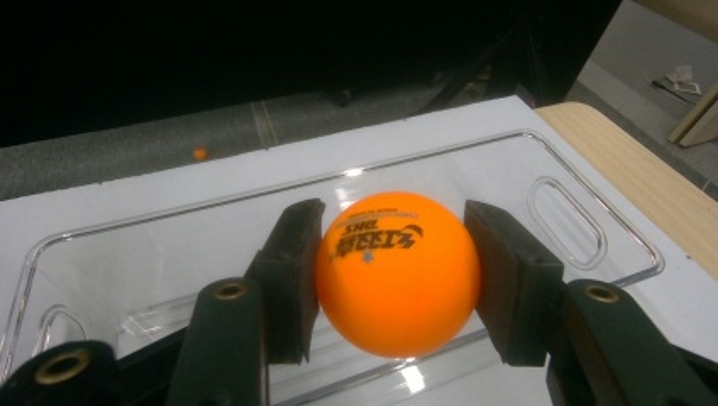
### does the camera sit more than 200 cm from point (56, 104)
Return a boolean.
False

### depth of point (183, 175)
[centimetres] Roughly is fine.
The camera is 28 cm from point (183, 175).

### How far away from the viewer does point (539, 374) sit? [centimetres] Roughly is fine.
20 cm.

### Compare the depth of point (691, 342) and point (441, 32). Which is farther?
point (441, 32)

### Depth to point (271, 293), please. [centimetres] Roughly is fine.
Approximately 7 cm.

